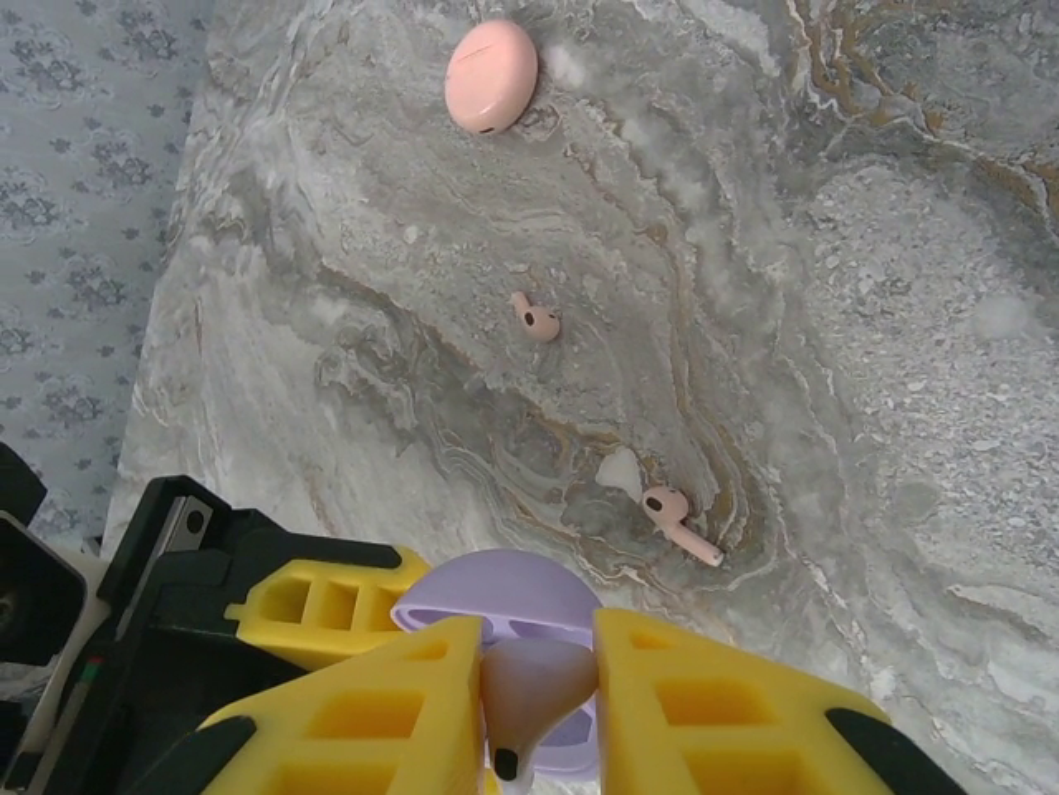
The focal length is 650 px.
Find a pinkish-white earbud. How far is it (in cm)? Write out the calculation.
Location: (667, 505)
Endpoints: (650, 489), (719, 565)
Span in pixels = sqrt((719 - 650)**2 + (565 - 489)**2) = 103 px
True span ~ 3.3 cm
Depth = focal length * true span / span in pixels = 650 * 3.3 / 103 = 20.8 cm
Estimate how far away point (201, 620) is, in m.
0.143
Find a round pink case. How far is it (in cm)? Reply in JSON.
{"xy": [490, 78], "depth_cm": 28.4}
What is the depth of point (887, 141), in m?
0.193
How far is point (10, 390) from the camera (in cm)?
57.4
